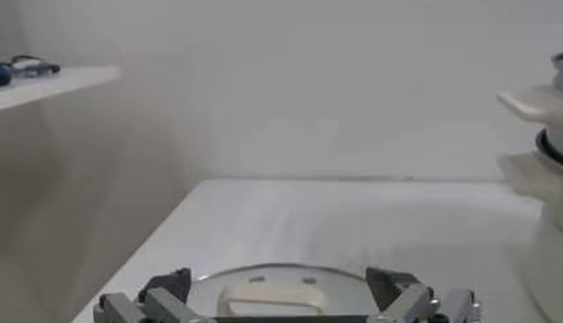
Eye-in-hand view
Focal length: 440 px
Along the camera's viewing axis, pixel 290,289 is 33.0 cm out.
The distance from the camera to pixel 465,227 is 56.5 cm.
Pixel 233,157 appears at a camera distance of 76.8 cm.
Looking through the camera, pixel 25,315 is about 97.9 cm away.
